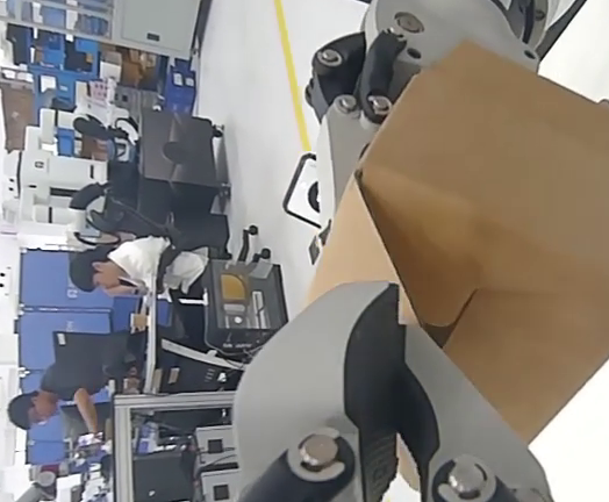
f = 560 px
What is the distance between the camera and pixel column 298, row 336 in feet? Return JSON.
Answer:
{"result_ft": 0.4}
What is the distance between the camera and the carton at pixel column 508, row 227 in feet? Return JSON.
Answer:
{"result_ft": 0.4}
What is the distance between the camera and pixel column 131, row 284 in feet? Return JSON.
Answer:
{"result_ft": 11.0}
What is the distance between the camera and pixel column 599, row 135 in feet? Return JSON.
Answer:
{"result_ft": 0.6}
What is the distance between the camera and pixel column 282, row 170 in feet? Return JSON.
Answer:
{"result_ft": 11.2}
